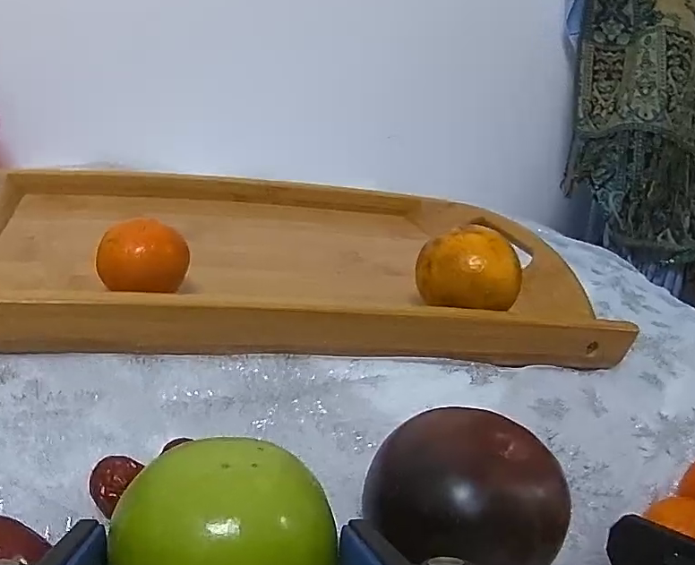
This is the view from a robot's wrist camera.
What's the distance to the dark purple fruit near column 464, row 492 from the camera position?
0.177 m.

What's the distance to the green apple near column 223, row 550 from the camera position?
0.120 m.

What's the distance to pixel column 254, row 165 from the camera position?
0.775 m.

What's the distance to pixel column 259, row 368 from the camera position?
0.272 m.

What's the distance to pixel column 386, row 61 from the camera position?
0.778 m.

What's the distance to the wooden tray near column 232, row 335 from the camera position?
0.273 m.

